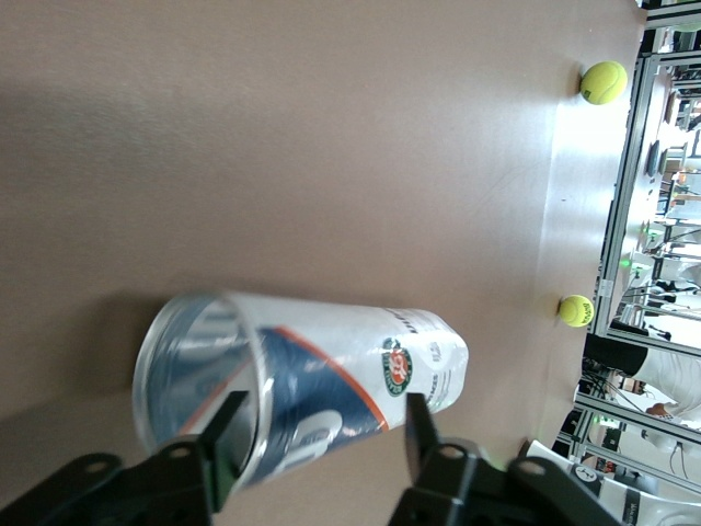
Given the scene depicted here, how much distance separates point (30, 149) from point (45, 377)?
8.0cm

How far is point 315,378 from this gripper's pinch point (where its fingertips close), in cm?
2.0

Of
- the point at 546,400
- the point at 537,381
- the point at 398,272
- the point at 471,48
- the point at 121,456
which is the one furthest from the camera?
the point at 546,400

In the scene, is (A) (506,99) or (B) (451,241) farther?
(A) (506,99)

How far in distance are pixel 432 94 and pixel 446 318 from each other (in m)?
0.218

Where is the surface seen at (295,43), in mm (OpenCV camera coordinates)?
(-30, -115, 216)

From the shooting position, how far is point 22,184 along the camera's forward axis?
0.449 ft

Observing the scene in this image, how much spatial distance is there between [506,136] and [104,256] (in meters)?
0.447

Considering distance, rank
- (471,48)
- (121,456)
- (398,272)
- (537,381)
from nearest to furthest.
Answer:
(121,456) → (398,272) → (471,48) → (537,381)

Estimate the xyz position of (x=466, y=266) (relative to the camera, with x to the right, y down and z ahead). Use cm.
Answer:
(12.1, -0.1, 45.8)

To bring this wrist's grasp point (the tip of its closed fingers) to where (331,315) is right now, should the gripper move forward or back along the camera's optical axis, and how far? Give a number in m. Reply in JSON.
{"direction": "forward", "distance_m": 0.035}

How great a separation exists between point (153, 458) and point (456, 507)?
0.263ft

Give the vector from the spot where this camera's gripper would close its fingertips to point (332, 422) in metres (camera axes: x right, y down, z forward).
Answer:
(0.002, 0.001, 0.008)

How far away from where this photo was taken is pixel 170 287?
18.5cm

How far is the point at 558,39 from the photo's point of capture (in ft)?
1.898

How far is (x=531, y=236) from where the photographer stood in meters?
0.653

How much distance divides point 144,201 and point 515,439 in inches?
33.74

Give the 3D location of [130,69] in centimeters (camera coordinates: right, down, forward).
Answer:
(-8.3, -7.4, 15.6)

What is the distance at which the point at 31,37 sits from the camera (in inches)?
5.20

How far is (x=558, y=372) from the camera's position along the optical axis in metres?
1.110

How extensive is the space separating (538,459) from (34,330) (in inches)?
6.54

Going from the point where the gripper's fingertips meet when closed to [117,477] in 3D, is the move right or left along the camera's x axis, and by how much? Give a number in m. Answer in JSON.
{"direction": "left", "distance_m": 0.050}

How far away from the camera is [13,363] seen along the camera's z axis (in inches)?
5.65

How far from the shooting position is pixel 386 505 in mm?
405

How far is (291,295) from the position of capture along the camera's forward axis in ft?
0.814

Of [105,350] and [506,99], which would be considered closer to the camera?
[105,350]

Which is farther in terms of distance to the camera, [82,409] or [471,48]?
[471,48]
